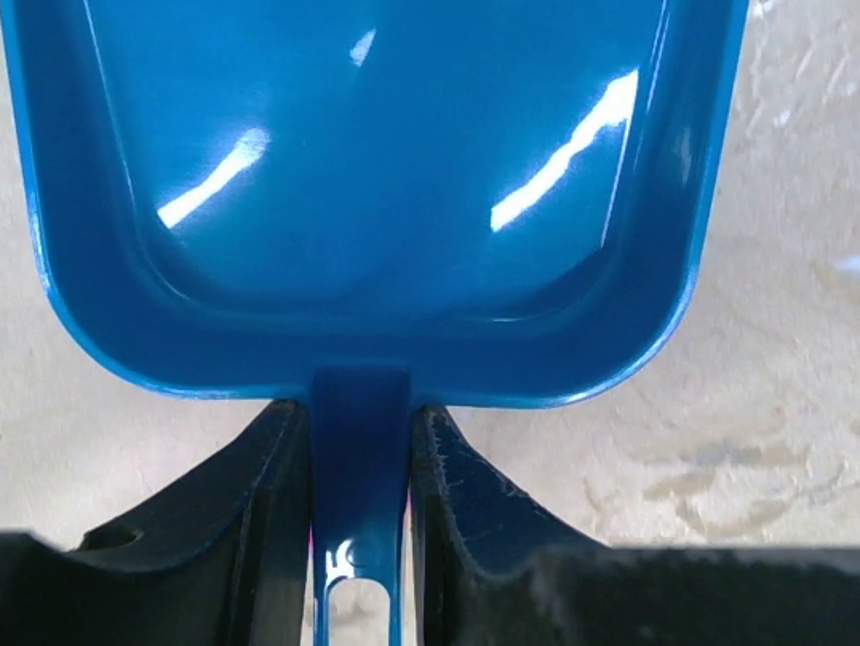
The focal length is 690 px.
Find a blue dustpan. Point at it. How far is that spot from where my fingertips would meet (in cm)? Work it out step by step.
Where the fingertips would meet: at (361, 400), depth ≈ 14.8 cm
Blue dustpan: at (371, 101), depth ≈ 13.1 cm
Forward = object depth - fingertip depth = 13.1 - 14.8 = -1.7 cm
Right of the fingertips ≈ 0.3 cm
Down from the fingertips ≈ -6.0 cm
Total distance = √(forward² + right² + down²) = √((-1.7)² + 0.3² + (-6.0)²) = 6.2 cm
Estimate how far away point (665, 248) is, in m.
0.12
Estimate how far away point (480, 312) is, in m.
0.14
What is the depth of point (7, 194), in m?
0.15
